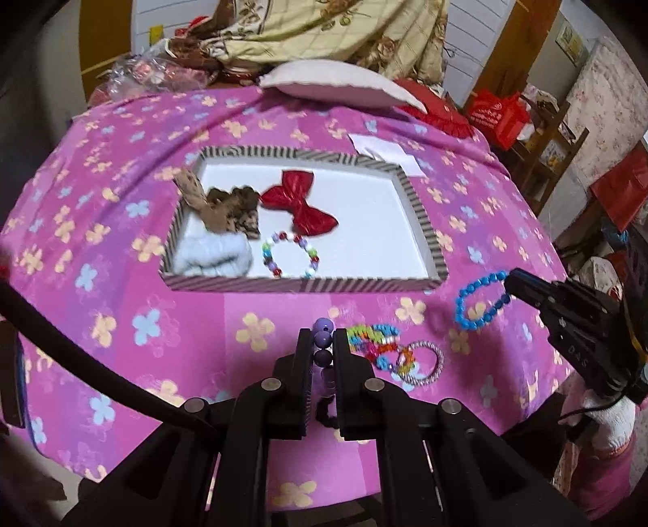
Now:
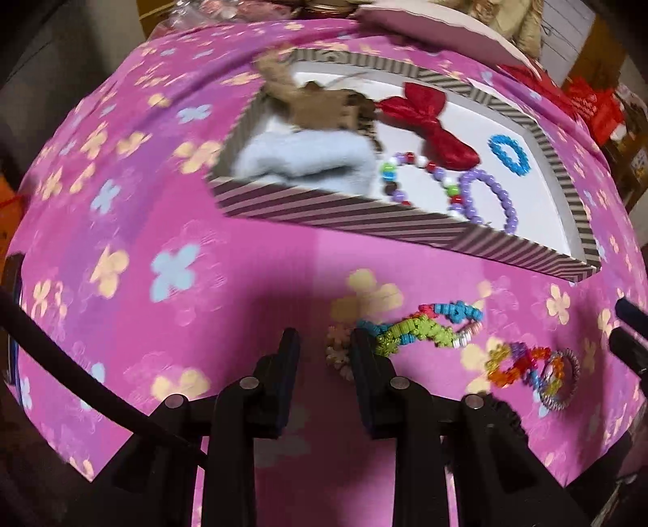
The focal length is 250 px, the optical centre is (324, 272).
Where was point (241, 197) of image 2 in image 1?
[179, 281]
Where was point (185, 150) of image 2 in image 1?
[137, 245]
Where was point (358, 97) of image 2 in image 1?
[245, 195]
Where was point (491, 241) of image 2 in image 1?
[325, 284]
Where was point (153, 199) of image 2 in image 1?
[124, 281]
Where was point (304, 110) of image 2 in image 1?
[208, 219]
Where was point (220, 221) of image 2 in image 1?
[169, 294]
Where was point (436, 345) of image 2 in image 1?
hidden
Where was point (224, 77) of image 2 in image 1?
[156, 171]
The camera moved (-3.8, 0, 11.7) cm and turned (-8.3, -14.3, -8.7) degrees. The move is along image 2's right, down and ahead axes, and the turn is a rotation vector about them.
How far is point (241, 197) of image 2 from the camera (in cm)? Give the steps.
Match in image 1: (179, 281)
Lens distortion: too large to triangulate
Depth ≈ 13.0 cm
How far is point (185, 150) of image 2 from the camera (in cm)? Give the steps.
Match in image 1: (137, 245)
Lens distortion: too large to triangulate
Depth ≈ 16.5 cm
